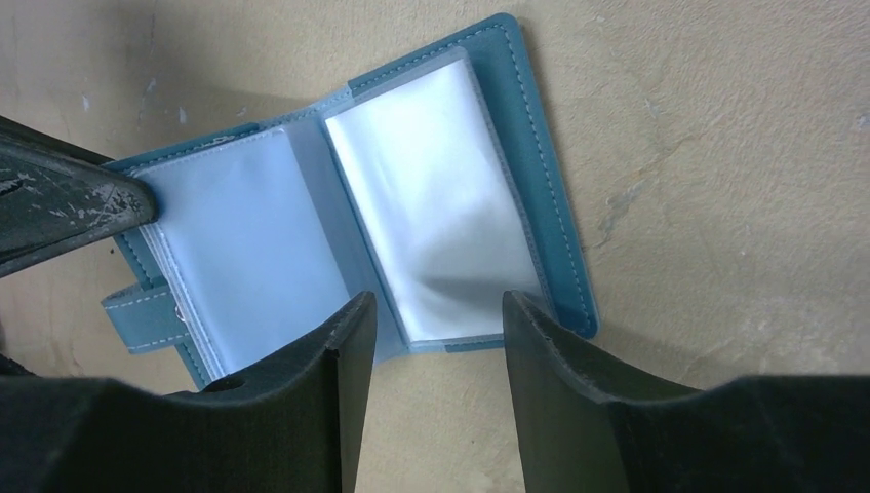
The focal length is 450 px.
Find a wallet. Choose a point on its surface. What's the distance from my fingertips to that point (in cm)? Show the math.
Where the fingertips would meet: at (438, 299), depth ~ 15.0 cm
Wallet: at (385, 192), depth ~ 15.2 cm
Ahead = object depth - fingertip depth = 15.2 - 15.0 = 0.2 cm
Right of the fingertips ~ -1.8 cm
Down from the fingertips ~ -3.6 cm
Total distance = sqrt(ahead**2 + right**2 + down**2) = sqrt(0.2**2 + (-1.8)**2 + (-3.6)**2) = 4.0 cm
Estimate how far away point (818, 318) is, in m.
0.12
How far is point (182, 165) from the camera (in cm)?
14.7
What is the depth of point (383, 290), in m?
0.17
